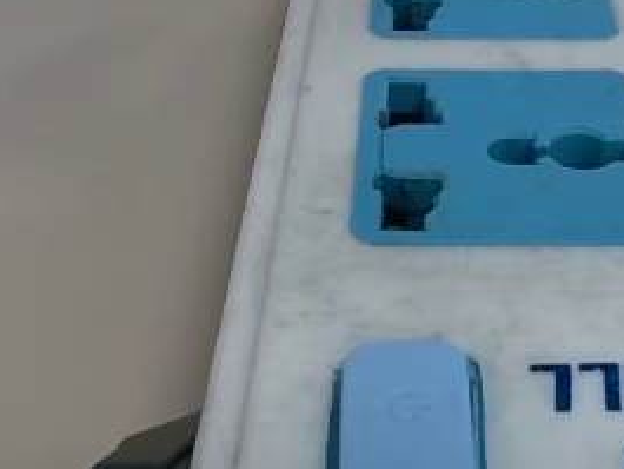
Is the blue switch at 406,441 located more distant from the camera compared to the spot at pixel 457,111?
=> No
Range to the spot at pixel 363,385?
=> 75 mm
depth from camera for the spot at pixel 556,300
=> 85 mm
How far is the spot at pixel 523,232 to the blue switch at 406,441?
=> 31 mm
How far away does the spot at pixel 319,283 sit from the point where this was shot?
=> 90 mm
